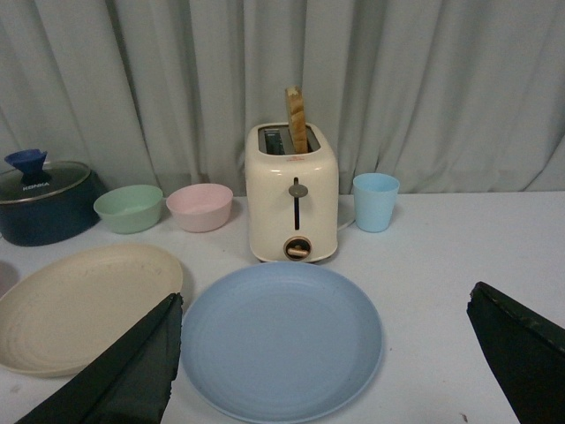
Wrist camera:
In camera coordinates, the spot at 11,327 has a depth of 0.423 meters.
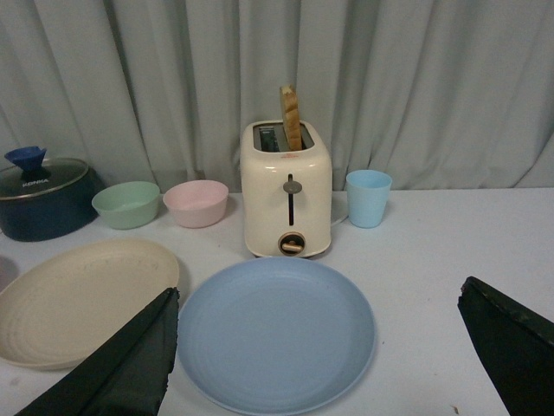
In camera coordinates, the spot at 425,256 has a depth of 0.532 meters.
